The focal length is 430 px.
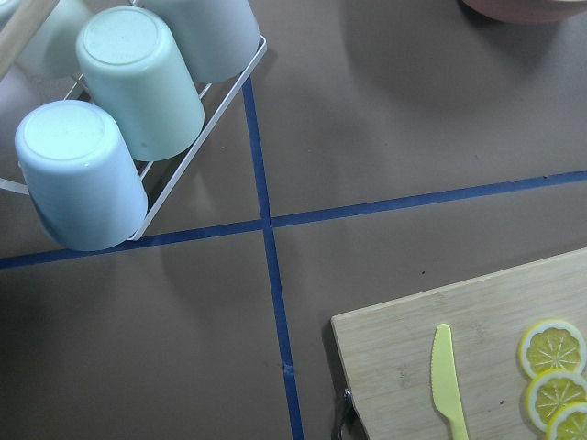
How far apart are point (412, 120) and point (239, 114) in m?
0.165

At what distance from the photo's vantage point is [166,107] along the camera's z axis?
281 mm

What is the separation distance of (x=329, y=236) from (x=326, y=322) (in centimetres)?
7.8

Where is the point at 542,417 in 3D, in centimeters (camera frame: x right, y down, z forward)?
(21.3, 16.7, 36.4)

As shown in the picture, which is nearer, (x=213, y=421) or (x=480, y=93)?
(x=213, y=421)

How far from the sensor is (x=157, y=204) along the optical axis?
0.392 metres

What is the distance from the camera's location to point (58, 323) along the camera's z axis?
15.25 inches

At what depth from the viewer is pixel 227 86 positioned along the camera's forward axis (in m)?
0.408

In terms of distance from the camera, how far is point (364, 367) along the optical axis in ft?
1.218

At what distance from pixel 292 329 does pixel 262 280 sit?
0.051 metres

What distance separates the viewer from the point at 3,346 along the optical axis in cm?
38.5

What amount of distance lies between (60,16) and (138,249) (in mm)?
202

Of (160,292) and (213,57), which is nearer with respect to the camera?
(213,57)

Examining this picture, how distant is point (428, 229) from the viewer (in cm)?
39.6

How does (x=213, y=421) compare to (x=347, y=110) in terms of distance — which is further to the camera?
(x=347, y=110)

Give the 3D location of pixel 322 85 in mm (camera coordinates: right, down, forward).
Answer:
(27, -132, 411)

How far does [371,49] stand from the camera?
0.415 metres

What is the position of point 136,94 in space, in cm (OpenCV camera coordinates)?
(-9.7, -7.9, 26.2)

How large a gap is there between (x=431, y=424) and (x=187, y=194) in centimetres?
29.8

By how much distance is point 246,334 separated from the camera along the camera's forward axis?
38.7 cm

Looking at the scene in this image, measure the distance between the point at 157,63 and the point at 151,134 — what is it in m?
0.052

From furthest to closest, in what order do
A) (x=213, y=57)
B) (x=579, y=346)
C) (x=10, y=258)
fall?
(x=10, y=258)
(x=579, y=346)
(x=213, y=57)

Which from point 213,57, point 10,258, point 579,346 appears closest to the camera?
point 213,57
